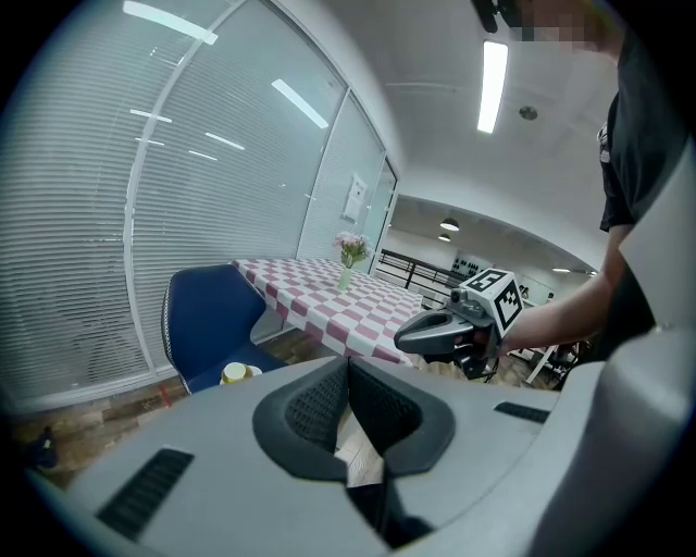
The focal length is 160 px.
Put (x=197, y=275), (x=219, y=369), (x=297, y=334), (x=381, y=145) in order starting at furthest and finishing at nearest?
(x=381, y=145)
(x=297, y=334)
(x=219, y=369)
(x=197, y=275)

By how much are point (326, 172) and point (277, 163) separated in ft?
1.665

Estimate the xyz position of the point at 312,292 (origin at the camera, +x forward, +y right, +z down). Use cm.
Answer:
(77.4, -17.5, 7.5)

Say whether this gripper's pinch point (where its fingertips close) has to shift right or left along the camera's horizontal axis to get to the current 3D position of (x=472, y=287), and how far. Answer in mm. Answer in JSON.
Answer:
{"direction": "right", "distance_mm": 180}

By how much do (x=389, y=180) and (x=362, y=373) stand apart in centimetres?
330.8

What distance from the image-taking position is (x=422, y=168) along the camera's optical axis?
9.195ft

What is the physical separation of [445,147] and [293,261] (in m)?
3.682

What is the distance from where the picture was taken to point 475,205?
2.440 meters

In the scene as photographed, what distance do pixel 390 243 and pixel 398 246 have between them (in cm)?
25.0

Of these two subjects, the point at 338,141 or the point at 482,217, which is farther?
the point at 482,217

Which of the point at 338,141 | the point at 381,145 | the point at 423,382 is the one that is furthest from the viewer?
the point at 381,145

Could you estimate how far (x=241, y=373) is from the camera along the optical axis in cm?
47.5

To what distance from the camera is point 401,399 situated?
0.195ft

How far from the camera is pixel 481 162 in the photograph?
2.241 metres

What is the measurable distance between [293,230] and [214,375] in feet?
3.541

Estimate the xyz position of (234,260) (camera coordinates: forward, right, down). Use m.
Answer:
(0.873, -0.696, -0.098)

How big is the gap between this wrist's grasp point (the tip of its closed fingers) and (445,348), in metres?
0.148

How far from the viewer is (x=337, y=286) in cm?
96.5

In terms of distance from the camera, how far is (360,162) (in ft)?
5.433

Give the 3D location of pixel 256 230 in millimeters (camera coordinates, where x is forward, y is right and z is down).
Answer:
(966, -608, -305)

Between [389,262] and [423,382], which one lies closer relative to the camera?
[423,382]

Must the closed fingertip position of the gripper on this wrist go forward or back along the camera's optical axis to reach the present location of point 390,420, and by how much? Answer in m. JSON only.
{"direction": "back", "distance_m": 0.046}

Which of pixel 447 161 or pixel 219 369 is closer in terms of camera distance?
pixel 219 369

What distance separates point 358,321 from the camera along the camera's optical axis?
24.31 inches

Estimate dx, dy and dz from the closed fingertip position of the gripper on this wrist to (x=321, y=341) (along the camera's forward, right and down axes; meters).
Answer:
(0.468, -0.111, 0.186)

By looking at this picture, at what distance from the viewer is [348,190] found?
1.673 meters

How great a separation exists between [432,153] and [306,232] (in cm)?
323.6
